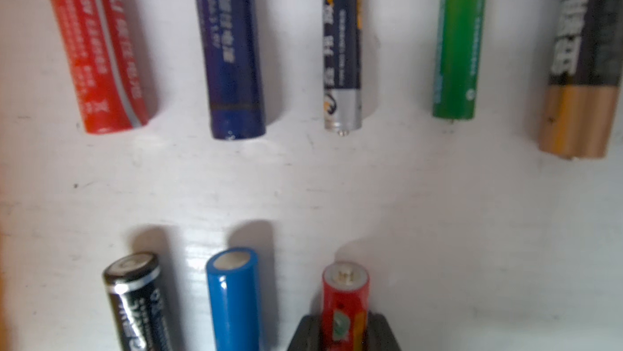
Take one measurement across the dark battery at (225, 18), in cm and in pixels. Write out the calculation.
Actual size ≈ 1.2 cm
Opposite edges: (199, 22), (255, 15)
Size in pixels = √((255 - 199)² + (22 - 15)²) = 56 px
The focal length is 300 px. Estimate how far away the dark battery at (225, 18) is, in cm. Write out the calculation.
Distance = focal length × actual size / size in pixels = 300 × 1.2 / 56 = 6.4 cm
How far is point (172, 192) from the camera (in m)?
0.086
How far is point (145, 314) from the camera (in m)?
0.083
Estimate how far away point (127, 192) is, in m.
0.086
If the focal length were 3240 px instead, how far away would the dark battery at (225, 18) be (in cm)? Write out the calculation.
Distance = focal length × actual size / size in pixels = 3240 × 1.2 / 56 = 69.4 cm
